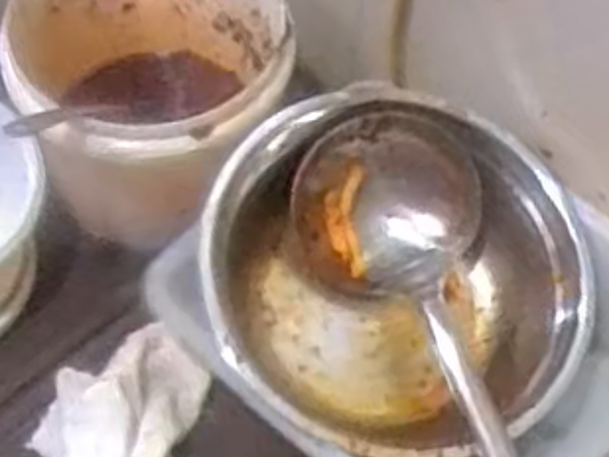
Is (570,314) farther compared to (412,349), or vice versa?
(412,349)

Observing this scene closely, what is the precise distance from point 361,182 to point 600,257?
164mm

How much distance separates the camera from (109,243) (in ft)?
2.86

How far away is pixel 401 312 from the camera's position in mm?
833

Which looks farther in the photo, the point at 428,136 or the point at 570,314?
the point at 428,136

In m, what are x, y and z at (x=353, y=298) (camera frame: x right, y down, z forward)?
(0.034, 0.048, 0.836)

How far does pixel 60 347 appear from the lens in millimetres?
843

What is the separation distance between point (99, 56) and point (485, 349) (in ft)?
1.23

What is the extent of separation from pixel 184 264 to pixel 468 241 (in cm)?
19.8

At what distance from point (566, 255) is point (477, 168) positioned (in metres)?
0.10

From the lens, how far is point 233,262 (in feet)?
2.66

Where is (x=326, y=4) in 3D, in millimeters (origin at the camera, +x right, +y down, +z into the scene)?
(15, -167, 924)

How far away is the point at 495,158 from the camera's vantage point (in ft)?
2.68

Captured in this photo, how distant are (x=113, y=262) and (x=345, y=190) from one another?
0.18 meters

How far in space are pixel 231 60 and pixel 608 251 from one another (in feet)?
1.04

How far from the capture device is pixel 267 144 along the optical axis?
2.638ft

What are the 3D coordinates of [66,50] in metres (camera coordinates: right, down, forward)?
(-0.185, -0.138, 0.939)

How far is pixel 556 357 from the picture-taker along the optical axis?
737 millimetres

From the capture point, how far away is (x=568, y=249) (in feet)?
2.50

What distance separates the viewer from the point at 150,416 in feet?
2.50

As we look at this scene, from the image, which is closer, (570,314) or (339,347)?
(570,314)
